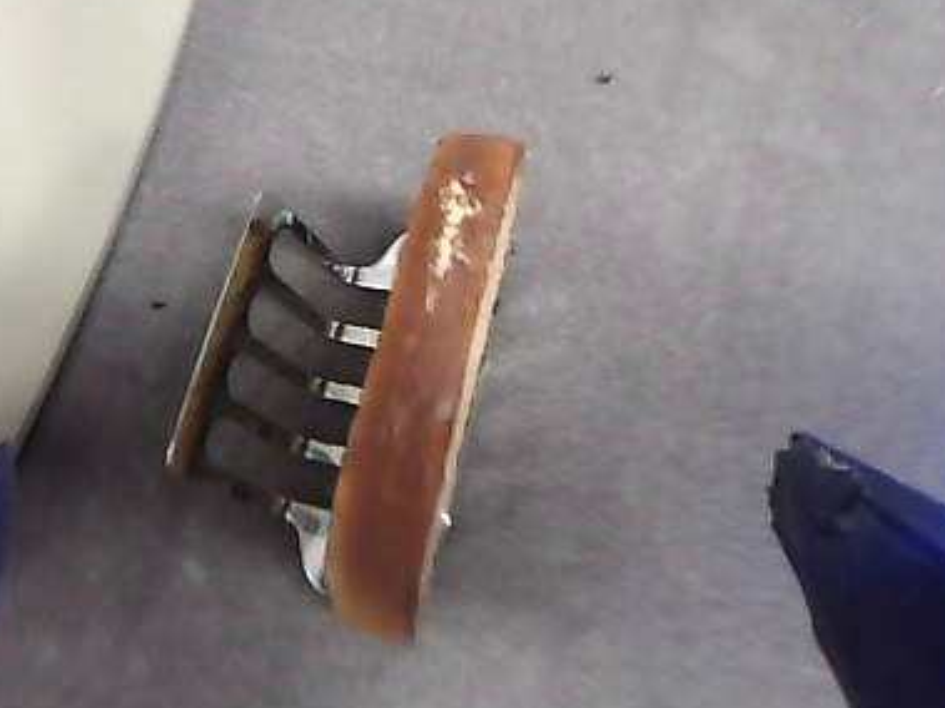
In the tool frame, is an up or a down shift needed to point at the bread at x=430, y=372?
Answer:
down
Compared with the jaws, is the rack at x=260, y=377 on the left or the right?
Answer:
left
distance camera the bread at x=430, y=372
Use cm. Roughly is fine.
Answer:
21 centimetres
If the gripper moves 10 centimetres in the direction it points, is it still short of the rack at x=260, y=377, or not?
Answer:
yes
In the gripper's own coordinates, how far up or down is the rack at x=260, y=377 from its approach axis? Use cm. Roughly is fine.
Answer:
9 centimetres down
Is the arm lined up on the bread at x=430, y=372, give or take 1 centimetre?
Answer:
no
